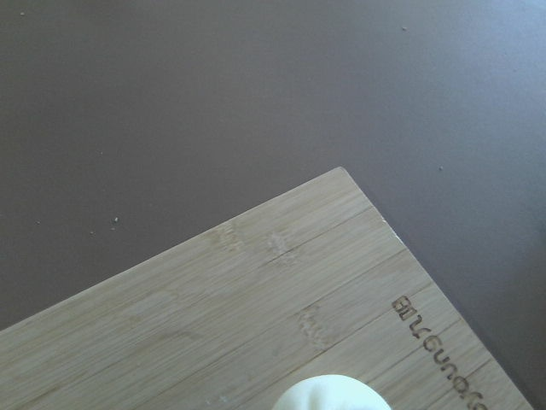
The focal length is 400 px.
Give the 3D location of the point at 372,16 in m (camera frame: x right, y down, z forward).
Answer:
(0.086, -0.166, 0.346)

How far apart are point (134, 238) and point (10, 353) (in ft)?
0.27

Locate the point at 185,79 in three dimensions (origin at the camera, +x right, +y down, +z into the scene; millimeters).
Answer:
(-66, -96, 297)

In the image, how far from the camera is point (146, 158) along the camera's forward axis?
262mm

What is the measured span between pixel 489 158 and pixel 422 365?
16.0 centimetres

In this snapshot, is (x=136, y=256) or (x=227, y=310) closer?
(x=227, y=310)

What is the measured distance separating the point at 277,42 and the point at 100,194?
18.4 centimetres

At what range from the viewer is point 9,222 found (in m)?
0.23

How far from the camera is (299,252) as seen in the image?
0.22 m

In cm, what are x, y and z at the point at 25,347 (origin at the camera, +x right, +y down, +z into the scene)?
(-11.9, 6.7, 19.0)

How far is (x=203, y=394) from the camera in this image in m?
0.18

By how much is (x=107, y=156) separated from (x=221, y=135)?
0.08m

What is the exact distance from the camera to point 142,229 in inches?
9.37

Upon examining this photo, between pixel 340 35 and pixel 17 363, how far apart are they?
0.32 m

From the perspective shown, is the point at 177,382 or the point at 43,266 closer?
the point at 177,382

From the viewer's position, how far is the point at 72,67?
0.969 ft

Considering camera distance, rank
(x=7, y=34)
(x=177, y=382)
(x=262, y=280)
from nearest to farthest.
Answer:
1. (x=177, y=382)
2. (x=262, y=280)
3. (x=7, y=34)

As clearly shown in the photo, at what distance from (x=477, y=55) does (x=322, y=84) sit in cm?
13.9

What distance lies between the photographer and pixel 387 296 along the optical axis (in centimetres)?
21.1

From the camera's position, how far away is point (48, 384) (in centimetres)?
18.2

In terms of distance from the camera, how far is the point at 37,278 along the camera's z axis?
220mm

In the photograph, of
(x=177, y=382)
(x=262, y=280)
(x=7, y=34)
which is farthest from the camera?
(x=7, y=34)

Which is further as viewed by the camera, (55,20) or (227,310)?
(55,20)
